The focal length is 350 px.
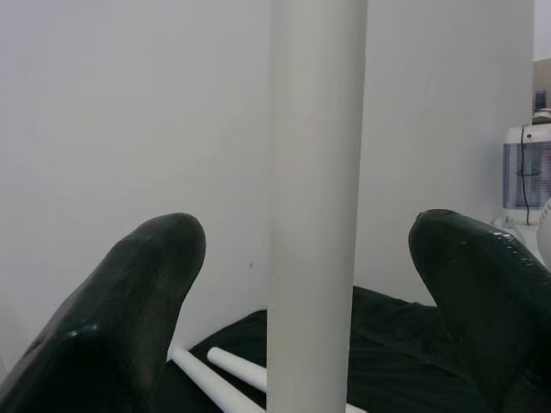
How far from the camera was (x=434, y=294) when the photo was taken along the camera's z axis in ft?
0.312

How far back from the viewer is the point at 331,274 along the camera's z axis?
89mm

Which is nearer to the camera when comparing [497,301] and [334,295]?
[497,301]

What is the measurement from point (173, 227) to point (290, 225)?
28mm

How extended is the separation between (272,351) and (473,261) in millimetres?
56

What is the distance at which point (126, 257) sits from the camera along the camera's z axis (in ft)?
0.225

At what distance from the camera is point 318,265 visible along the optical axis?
0.292 ft

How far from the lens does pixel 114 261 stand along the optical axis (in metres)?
0.068

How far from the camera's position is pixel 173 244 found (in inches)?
3.05

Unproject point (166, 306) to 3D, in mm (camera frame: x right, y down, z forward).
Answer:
(-23, 21, 72)

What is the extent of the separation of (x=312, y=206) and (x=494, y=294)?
0.042 m

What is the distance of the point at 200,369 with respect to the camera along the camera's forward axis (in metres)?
0.528

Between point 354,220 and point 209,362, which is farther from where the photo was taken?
point 209,362

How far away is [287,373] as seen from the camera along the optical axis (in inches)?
3.75

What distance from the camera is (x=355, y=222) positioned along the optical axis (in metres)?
0.089

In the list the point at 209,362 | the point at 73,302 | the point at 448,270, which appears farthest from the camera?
the point at 209,362

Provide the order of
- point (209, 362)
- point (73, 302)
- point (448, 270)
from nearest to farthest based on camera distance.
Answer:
point (73, 302)
point (448, 270)
point (209, 362)

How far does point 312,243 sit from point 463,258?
0.034 metres

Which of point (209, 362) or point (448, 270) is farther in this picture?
point (209, 362)

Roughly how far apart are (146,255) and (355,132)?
0.054 metres

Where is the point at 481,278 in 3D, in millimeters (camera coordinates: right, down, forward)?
(40, 14, 69)

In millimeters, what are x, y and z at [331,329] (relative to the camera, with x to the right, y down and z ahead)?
(13, 32, 91)

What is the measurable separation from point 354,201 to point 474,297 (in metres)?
0.033
